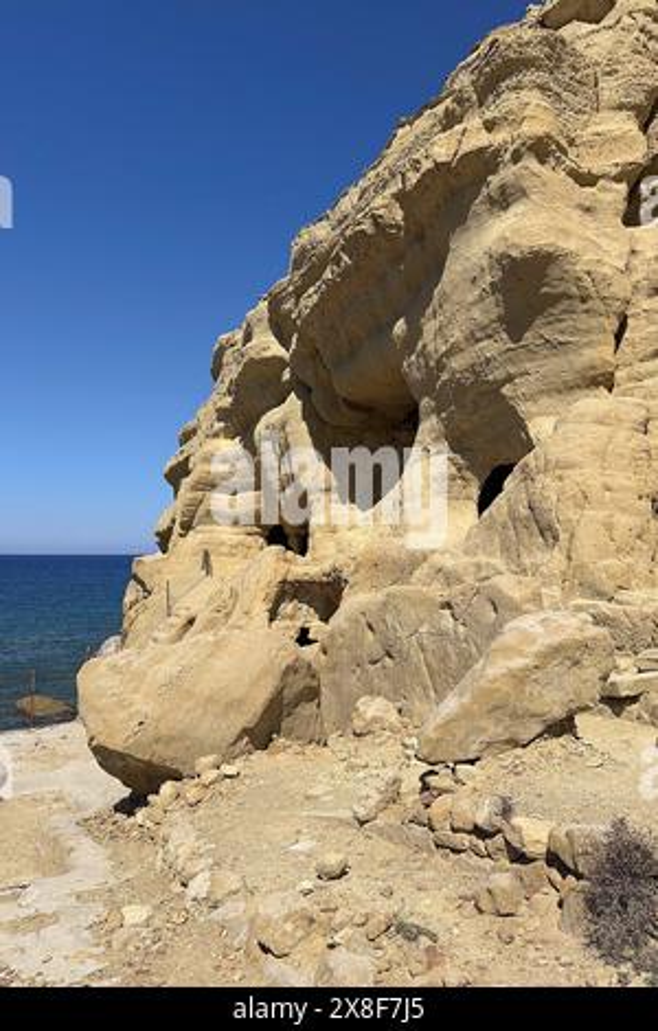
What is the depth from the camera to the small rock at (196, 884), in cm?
744.3
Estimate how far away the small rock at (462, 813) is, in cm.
685.9
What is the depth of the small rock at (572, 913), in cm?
550.0
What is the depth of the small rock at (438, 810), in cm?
711.7
